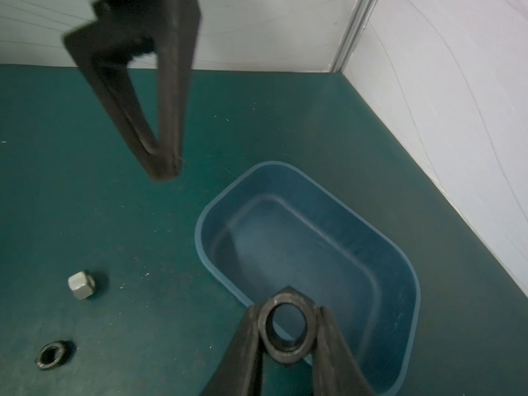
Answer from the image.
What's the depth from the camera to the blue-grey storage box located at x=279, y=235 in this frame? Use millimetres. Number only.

322

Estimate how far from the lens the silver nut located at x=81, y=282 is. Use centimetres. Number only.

22.3

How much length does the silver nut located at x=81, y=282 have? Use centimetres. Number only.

2.5

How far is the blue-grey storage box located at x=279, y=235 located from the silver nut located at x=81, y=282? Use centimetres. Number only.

22.4

